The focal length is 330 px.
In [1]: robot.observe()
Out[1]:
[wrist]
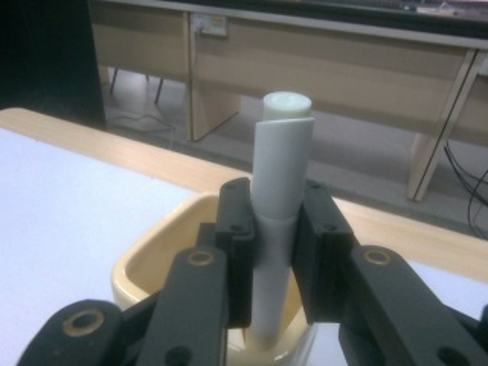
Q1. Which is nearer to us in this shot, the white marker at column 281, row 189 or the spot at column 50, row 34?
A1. the white marker at column 281, row 189

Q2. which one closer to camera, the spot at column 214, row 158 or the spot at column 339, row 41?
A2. the spot at column 339, row 41

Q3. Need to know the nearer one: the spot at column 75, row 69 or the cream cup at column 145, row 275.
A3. the cream cup at column 145, row 275

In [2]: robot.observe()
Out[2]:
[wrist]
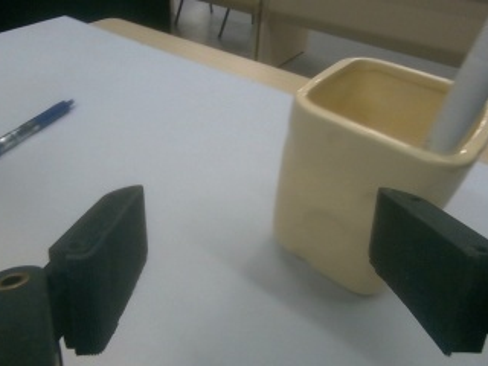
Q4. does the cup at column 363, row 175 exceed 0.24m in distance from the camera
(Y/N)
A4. N

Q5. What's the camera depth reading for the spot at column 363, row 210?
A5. about 0.16m

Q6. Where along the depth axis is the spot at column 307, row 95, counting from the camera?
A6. about 0.17m

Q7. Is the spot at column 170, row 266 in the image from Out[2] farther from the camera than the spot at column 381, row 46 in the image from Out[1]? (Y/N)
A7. N

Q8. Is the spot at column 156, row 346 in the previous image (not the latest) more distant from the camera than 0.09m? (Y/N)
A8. N

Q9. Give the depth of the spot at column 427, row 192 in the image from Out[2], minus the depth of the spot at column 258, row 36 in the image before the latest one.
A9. -1.35m

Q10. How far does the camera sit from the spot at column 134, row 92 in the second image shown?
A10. about 0.38m

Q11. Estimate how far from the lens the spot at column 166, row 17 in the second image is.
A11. about 1.37m

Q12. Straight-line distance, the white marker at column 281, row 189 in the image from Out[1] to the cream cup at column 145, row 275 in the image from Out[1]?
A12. about 0.10m

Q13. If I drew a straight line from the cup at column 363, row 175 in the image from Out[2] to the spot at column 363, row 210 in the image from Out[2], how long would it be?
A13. about 0.02m

